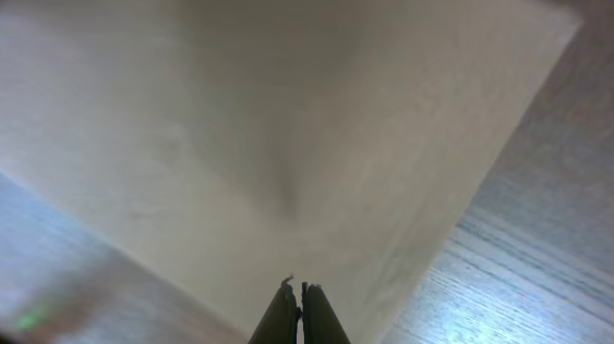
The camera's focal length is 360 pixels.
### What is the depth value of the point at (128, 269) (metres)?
0.291

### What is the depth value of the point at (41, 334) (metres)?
0.341

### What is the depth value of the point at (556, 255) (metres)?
0.212

